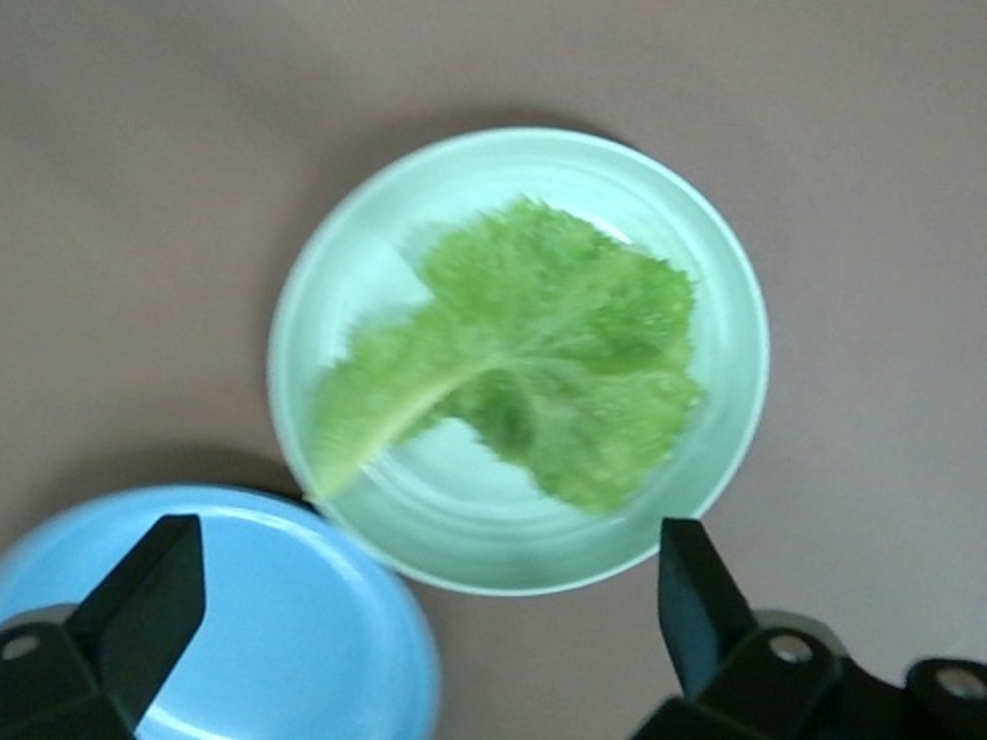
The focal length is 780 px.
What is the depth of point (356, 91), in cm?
30.3
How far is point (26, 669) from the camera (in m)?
0.102
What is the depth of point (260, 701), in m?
0.357
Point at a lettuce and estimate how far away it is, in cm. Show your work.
Pixel: (550, 335)
Opposite edges: (350, 343), (687, 363)
Apparent size = sqrt((687 - 350)^2 + (363 - 343)^2) = 338 px
Actual size ≈ 14.0 cm
Depth = focal length * actual size / apparent size = 780 * 14.0 / 338 = 32.3 cm
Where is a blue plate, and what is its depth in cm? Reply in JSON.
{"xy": [310, 645], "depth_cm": 35.1}
